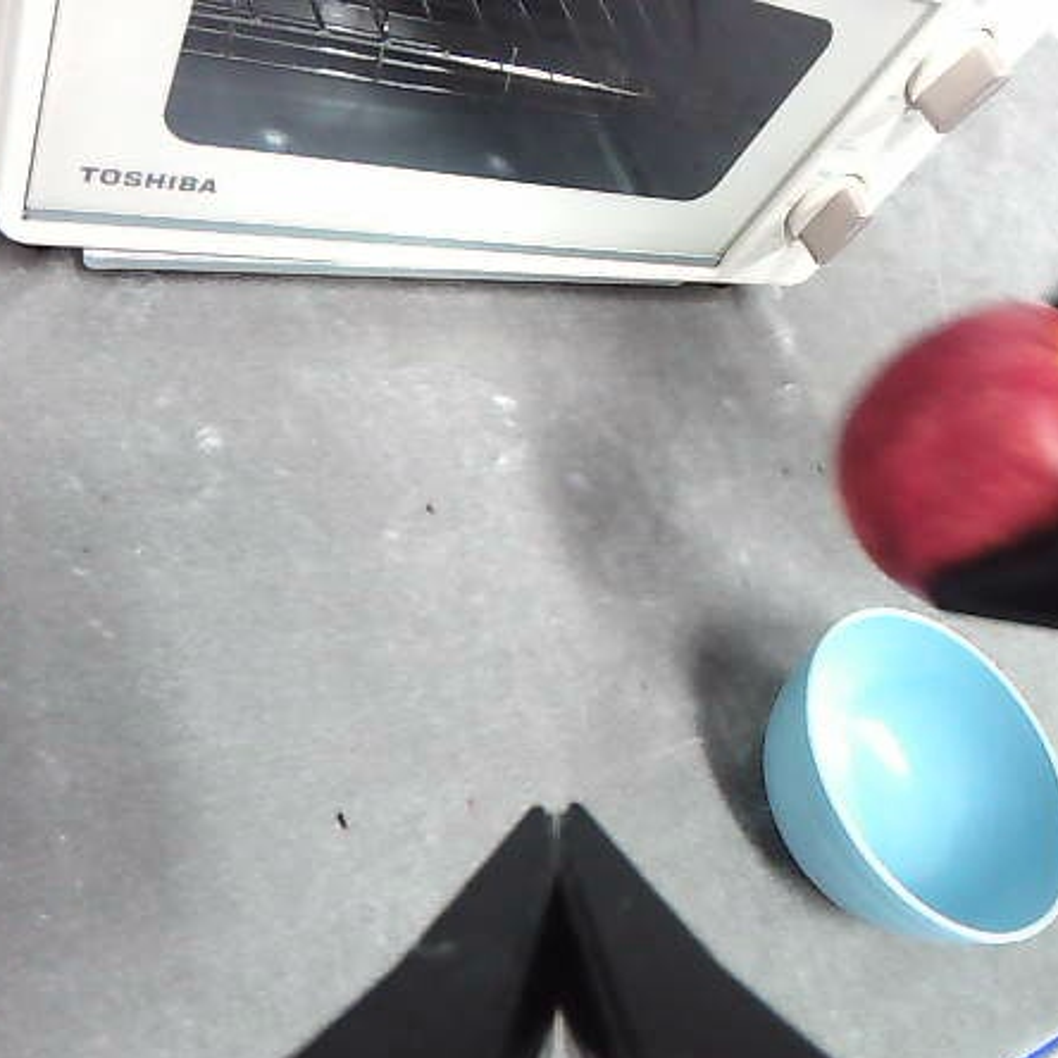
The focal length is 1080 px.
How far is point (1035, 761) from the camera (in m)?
0.408
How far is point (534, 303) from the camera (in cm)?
48.2
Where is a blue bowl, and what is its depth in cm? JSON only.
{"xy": [920, 775], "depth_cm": 43.1}
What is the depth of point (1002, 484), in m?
0.254
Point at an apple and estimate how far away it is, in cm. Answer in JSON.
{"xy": [985, 439], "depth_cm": 25.5}
